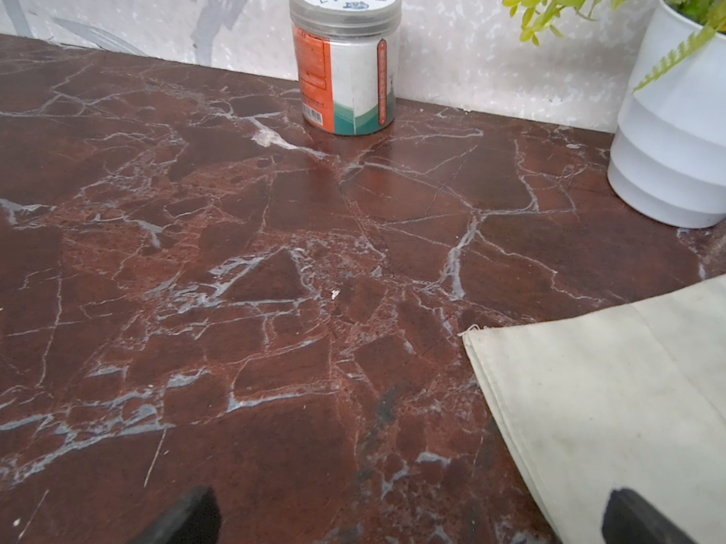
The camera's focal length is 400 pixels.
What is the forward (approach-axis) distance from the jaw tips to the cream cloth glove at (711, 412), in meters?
Around 0.079 meters forward.
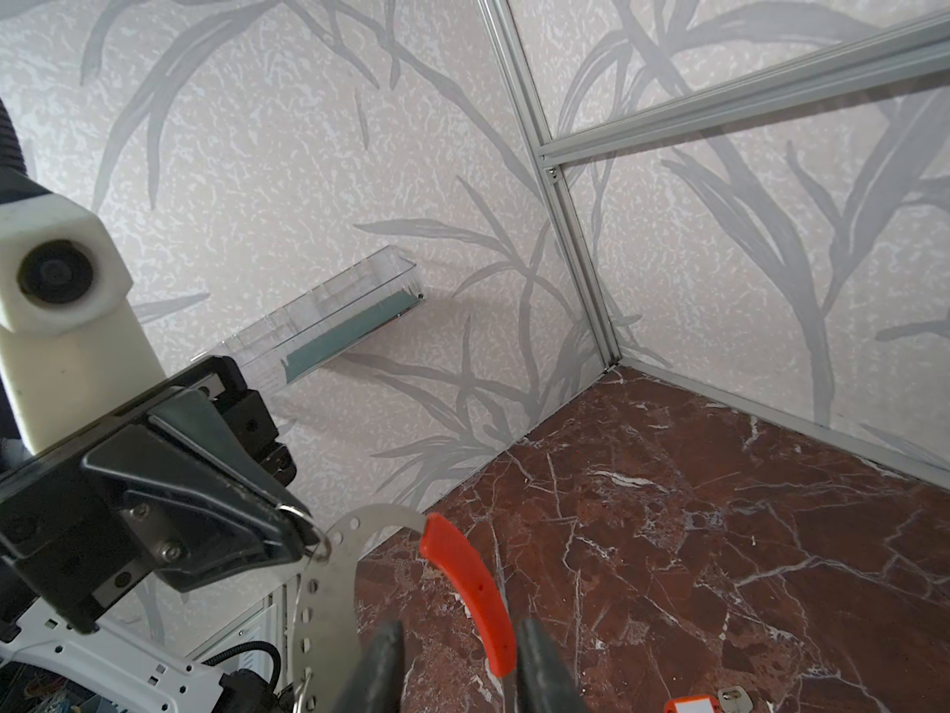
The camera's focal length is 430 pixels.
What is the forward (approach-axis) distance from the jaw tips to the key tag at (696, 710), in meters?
Around 0.164 meters forward.
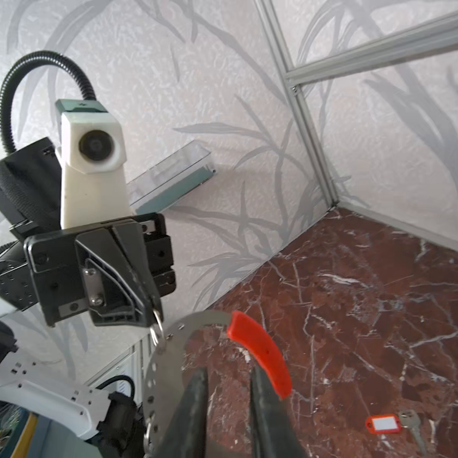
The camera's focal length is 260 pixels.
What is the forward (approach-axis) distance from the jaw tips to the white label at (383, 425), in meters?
Around 0.157 meters forward.
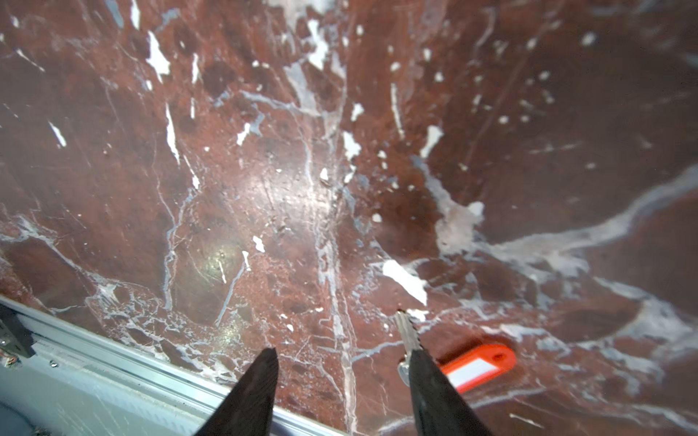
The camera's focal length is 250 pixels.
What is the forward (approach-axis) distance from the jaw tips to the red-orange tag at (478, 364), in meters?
Around 0.013 meters forward.
